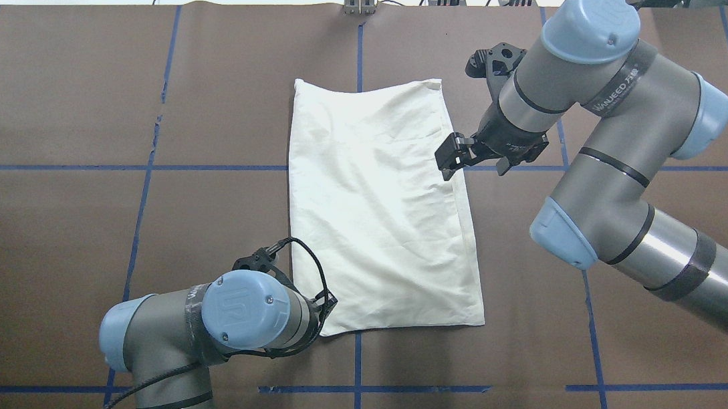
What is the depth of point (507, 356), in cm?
78.1
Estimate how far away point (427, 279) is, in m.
0.806
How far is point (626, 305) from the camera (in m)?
0.810
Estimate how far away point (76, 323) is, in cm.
78.8
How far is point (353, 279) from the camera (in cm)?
80.2
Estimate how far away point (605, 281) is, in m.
0.822
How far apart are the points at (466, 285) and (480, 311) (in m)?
0.049
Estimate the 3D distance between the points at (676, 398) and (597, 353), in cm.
13.8
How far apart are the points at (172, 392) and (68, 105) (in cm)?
74.6
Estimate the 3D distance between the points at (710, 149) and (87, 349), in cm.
120.4
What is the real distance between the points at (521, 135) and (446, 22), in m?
0.571
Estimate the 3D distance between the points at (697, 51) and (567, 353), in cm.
73.1
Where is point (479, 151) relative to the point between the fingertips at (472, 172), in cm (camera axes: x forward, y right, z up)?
-8.9, -1.0, 1.8
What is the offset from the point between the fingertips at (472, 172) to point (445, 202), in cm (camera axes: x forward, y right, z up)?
14.2, -2.0, -4.1
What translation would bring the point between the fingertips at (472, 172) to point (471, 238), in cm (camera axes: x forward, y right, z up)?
11.7, 2.3, -10.7
